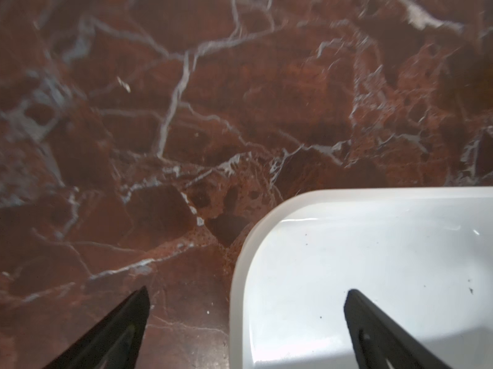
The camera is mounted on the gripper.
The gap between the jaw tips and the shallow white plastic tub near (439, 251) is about 19cm.
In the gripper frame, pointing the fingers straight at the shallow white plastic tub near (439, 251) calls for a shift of 17cm right and 4cm down.
